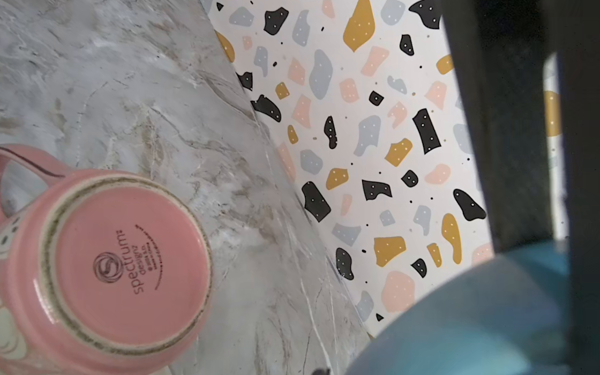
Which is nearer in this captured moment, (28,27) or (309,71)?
(28,27)

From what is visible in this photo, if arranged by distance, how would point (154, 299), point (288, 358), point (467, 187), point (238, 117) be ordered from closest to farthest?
point (154, 299)
point (288, 358)
point (467, 187)
point (238, 117)

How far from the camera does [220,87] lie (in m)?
0.492

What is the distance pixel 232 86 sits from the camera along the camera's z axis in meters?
0.514

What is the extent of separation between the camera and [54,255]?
0.478ft

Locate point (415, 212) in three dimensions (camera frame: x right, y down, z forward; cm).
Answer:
(16.4, 3.3, 49.0)

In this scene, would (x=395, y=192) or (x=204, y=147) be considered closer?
(x=204, y=147)

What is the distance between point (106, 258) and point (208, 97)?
1.075 ft

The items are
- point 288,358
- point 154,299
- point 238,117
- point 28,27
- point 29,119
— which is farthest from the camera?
point 238,117

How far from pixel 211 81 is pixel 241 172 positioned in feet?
0.399

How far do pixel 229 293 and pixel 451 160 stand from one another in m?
0.310

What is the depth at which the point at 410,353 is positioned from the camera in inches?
2.47

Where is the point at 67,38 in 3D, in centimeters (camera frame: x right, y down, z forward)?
(-19.7, -12.2, 34.4)

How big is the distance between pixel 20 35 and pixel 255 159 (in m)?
0.245

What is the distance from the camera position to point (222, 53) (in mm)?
528

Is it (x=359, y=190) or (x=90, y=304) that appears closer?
(x=90, y=304)

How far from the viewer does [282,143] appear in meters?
0.562

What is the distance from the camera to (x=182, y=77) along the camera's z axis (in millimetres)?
440

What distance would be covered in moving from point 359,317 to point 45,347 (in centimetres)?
43.7

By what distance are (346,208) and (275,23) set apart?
0.892ft

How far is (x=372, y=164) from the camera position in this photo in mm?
505

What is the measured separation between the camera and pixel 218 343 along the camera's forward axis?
12.89 inches

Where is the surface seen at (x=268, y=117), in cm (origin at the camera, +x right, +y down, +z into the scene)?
(-4.4, -10.1, 56.3)
